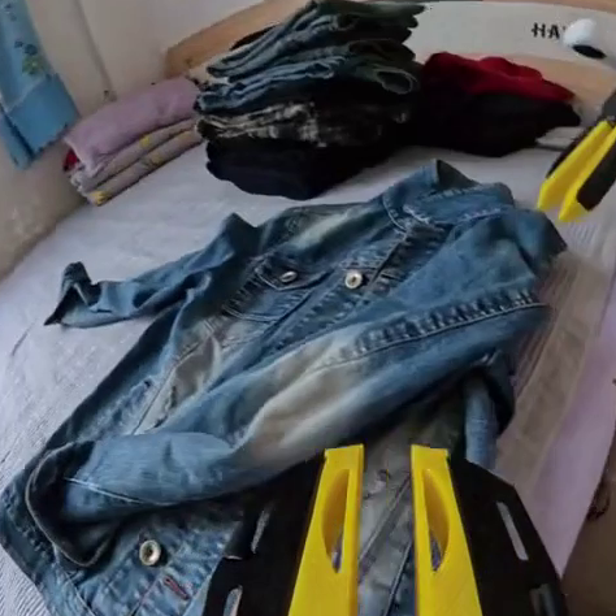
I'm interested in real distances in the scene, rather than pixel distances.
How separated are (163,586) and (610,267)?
2.087 feet

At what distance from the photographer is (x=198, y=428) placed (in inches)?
12.91

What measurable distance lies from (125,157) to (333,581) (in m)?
1.924

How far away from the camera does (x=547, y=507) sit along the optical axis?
21.3cm

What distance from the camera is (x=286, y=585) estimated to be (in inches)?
2.45

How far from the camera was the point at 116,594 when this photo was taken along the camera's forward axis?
0.785ft

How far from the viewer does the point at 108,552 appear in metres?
0.276

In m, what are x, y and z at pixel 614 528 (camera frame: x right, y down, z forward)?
(0.667, 0.437, 0.500)

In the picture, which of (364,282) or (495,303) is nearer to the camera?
(495,303)

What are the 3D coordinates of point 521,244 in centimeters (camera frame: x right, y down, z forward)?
(23.1, -8.5, 37.3)

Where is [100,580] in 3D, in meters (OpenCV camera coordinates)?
(-0.213, 0.224, 0.255)

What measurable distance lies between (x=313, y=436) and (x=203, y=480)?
91mm

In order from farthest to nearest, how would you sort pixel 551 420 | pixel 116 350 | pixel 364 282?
pixel 116 350 → pixel 364 282 → pixel 551 420

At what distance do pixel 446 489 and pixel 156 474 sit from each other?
259mm

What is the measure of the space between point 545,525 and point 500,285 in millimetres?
217

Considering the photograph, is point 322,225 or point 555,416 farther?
point 322,225

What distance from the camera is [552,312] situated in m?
0.355

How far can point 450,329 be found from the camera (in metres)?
0.284

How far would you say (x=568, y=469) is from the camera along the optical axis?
23.2cm

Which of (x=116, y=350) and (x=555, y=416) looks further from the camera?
(x=116, y=350)

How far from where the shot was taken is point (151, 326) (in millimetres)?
530

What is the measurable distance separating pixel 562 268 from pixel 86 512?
610 millimetres

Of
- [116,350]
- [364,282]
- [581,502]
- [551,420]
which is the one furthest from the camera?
[116,350]
